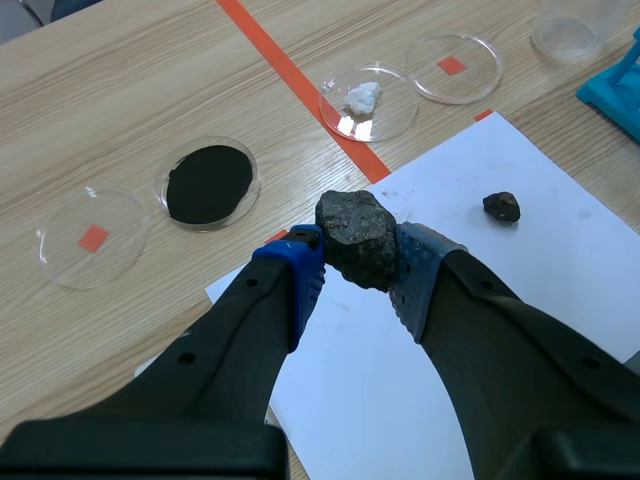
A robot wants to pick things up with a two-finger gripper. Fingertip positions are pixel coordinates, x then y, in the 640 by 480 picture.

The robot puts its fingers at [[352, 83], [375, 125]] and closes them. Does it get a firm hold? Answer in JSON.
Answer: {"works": true}

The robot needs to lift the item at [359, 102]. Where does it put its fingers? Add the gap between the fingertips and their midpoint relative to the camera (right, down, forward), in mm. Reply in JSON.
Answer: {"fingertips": [[361, 125], [364, 80]], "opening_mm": 54, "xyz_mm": [36, -133, 358]}

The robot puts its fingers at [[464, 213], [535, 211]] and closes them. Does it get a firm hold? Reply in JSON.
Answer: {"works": true}

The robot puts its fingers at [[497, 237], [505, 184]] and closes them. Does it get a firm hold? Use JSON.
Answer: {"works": true}

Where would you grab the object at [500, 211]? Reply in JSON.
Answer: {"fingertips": [[478, 181], [522, 243]]}

